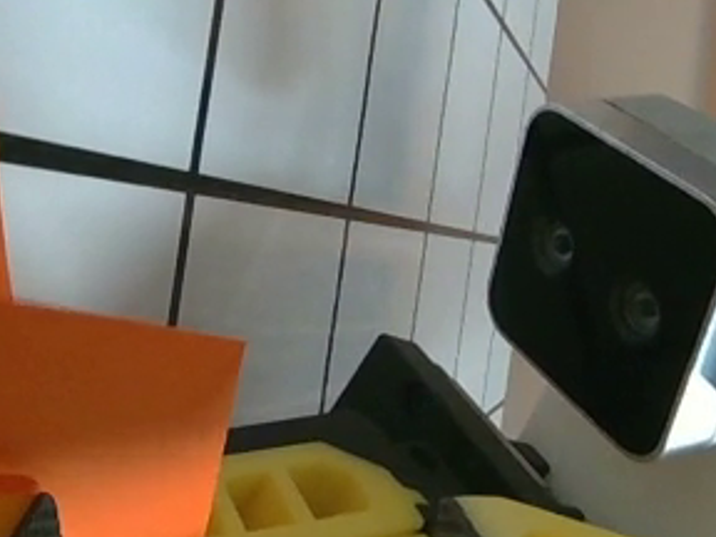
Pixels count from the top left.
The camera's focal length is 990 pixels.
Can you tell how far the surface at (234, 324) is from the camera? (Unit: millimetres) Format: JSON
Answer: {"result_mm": 210}
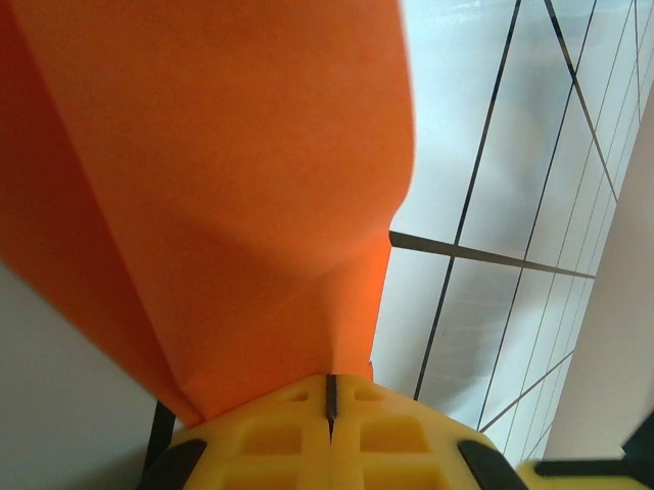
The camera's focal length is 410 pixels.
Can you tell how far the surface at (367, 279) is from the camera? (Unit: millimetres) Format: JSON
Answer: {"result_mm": 98}
